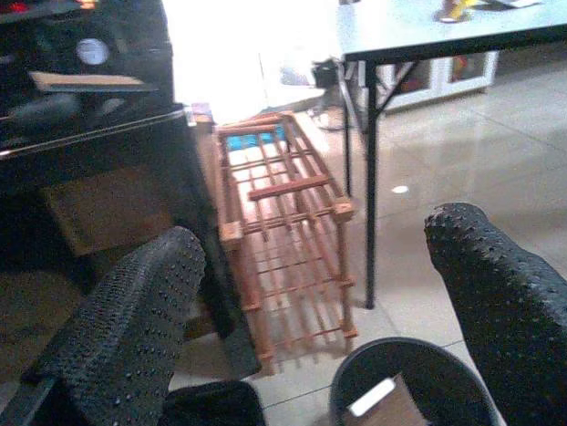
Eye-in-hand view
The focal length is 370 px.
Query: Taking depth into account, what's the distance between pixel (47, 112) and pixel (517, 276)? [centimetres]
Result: Roughly 60.9cm
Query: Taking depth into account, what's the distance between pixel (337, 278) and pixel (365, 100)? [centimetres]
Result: Roughly 36.7cm
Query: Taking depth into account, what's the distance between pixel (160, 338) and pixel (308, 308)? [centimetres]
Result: Roughly 100.8cm
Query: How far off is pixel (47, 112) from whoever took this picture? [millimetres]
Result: Roughly 521mm
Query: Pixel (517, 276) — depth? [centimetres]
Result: Roughly 6.8cm
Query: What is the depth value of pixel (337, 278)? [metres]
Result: Roughly 0.781m
